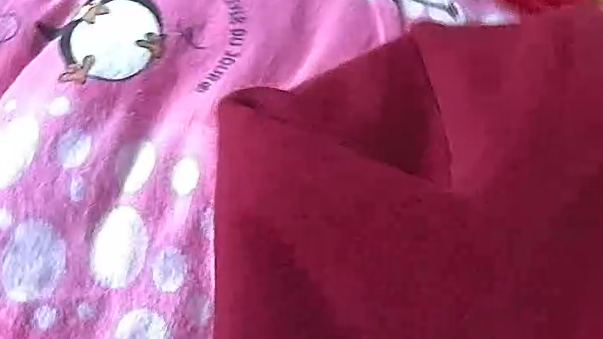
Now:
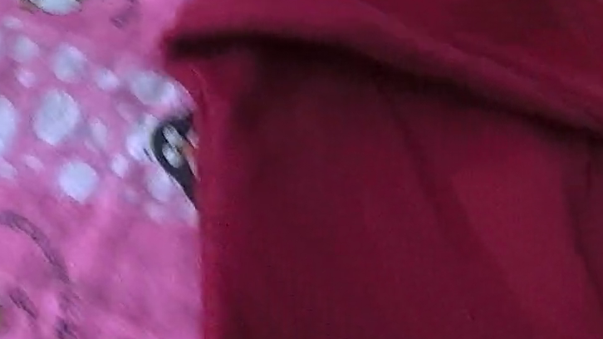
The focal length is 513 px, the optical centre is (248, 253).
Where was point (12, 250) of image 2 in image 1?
out of view
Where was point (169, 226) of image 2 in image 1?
out of view
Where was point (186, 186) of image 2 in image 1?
out of view
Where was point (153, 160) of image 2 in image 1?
out of view
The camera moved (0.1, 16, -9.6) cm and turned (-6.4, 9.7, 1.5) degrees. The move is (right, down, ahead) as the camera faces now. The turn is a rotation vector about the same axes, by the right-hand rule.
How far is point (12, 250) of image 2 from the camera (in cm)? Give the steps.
Match in image 1: out of view, so can't triangulate
Depth by eye: about 15.0 cm
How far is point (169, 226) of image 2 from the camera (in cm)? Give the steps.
Match in image 1: out of view, so can't triangulate
Depth by eye: about 17.2 cm
